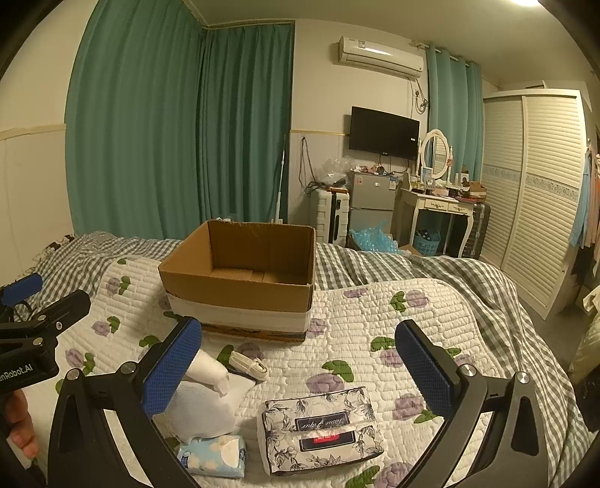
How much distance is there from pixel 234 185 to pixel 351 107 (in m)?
1.389

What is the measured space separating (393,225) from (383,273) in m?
1.793

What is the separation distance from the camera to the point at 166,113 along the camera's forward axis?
1294 mm

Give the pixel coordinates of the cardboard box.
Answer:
(244, 277)

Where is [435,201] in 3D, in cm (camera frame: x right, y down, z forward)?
(122.7, -45.3, 179.8)

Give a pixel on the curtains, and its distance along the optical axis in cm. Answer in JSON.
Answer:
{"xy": [180, 124], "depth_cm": 153.8}

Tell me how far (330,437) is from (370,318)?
0.234 meters

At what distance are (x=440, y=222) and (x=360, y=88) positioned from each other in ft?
5.422

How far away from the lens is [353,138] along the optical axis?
194.3 centimetres

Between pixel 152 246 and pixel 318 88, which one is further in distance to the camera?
pixel 318 88

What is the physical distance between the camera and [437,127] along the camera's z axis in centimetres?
185.9

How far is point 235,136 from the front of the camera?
198.9 centimetres

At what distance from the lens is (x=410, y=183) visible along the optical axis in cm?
196.5

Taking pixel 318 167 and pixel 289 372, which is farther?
pixel 318 167

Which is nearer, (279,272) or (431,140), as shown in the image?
(279,272)

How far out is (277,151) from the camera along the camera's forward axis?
6.917 ft

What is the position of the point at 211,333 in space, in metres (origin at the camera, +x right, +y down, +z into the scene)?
(-0.139, 0.129, 0.332)

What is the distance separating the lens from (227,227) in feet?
1.443

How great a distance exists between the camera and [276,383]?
27.3cm
